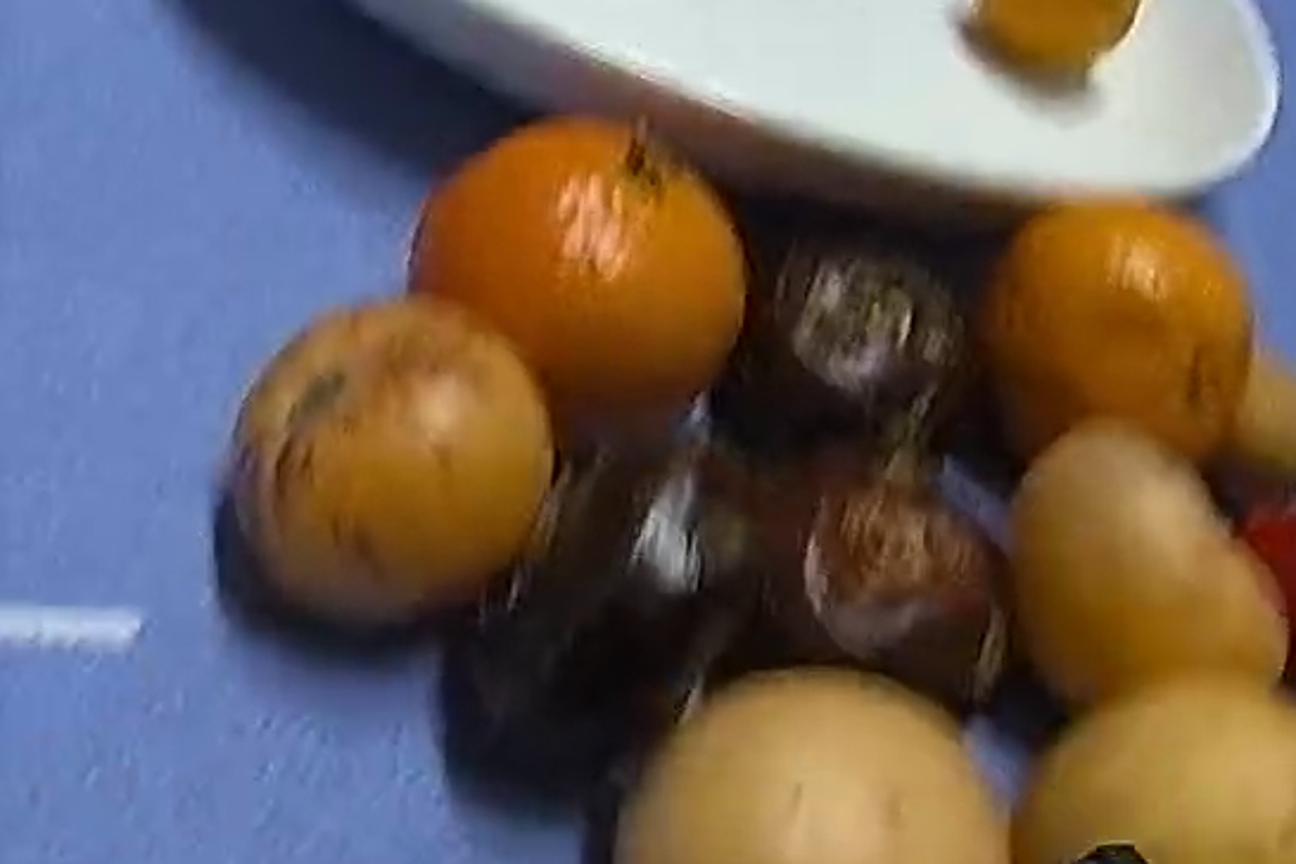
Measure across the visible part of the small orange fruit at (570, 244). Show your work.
True size ≈ 4.3 cm
Opposite edges: (475, 157), (713, 376)
Size in pixels = √((713 - 475)² + (376 - 157)²) = 323 px
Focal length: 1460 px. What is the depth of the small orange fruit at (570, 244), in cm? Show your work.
Depth = focal length × true size / size in pixels = 1460 × 4.3 / 323 = 19.4 cm
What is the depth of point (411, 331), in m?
0.170
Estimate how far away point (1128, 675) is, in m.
0.173
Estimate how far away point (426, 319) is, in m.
0.173
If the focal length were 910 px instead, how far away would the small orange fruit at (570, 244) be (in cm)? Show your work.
Depth = focal length × true size / size in pixels = 910 × 4.3 / 323 = 12.1 cm
